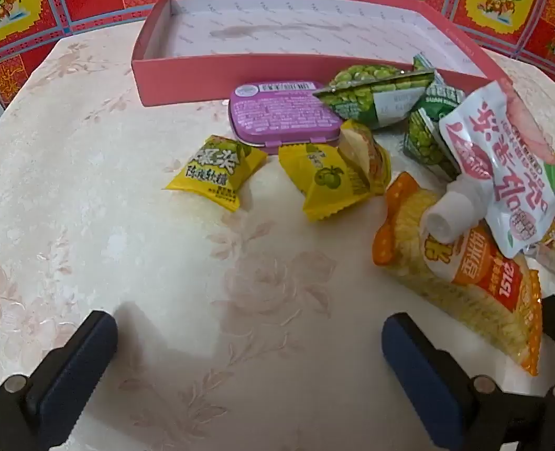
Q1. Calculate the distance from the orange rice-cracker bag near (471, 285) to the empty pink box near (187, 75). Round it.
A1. Around 7 in.

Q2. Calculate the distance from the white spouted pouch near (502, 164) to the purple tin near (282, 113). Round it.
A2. Around 4 in.

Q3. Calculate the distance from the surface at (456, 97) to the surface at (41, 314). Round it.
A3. Around 9 in.

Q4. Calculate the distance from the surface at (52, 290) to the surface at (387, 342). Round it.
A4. Around 5 in.

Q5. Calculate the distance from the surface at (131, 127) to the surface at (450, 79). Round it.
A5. Around 8 in.

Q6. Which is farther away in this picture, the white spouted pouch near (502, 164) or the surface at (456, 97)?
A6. Looks like the surface at (456, 97).

